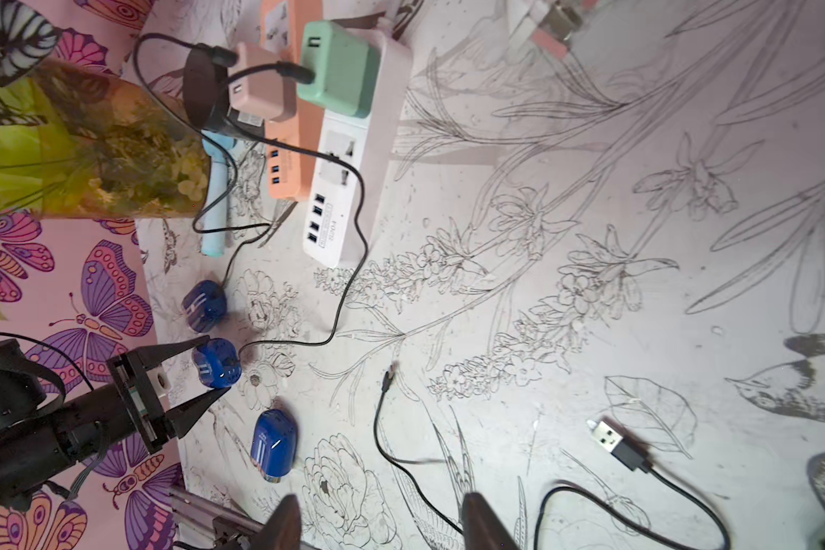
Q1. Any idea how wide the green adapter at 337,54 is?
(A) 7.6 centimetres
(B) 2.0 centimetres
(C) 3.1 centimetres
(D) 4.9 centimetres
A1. (D) 4.9 centimetres

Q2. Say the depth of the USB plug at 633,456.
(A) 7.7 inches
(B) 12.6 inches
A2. (A) 7.7 inches

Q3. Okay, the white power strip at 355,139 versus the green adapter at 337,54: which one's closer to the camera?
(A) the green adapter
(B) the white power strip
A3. (A) the green adapter

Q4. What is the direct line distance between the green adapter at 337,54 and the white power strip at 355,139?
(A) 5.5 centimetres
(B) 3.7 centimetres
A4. (A) 5.5 centimetres

